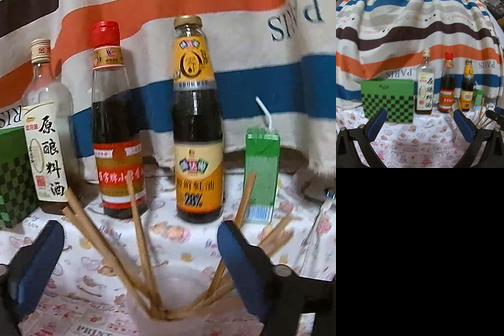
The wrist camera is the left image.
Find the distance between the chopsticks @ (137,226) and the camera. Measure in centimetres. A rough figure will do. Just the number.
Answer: 24
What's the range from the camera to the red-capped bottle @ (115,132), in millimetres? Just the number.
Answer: 275
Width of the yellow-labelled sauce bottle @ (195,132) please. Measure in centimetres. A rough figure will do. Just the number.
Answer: 6
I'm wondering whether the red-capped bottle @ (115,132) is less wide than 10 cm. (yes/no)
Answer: Yes
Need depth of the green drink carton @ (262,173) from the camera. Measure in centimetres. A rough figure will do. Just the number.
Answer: 23
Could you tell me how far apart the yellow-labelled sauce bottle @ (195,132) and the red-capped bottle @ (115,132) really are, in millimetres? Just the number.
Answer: 95
